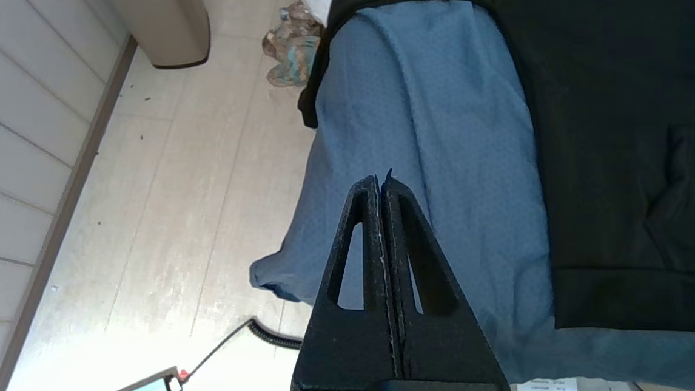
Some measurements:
How far is the spot at pixel x=236, y=36 from where the picture was taken? 1228 millimetres.
whether the spot at pixel x=154, y=169 is farther from the viewer than the spot at pixel x=489, y=37 Yep.
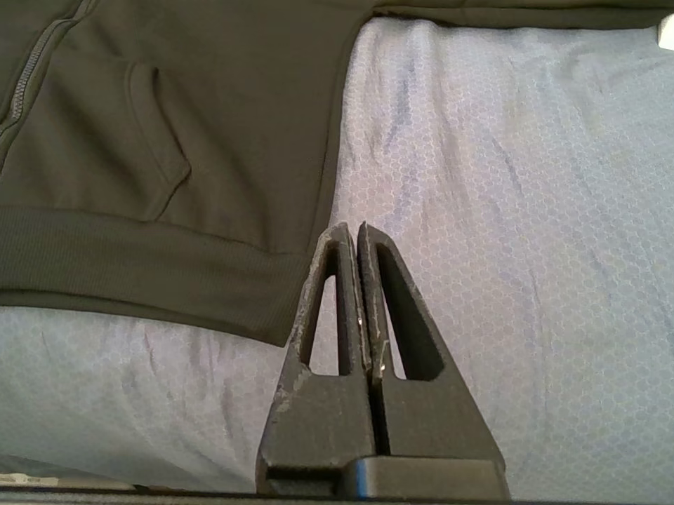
How far is the spot at pixel x=130, y=418 from where the picture was taken? 259 millimetres.
whether the spot at pixel x=507, y=249 is farther from the viewer than the spot at pixel x=308, y=46 Nope.
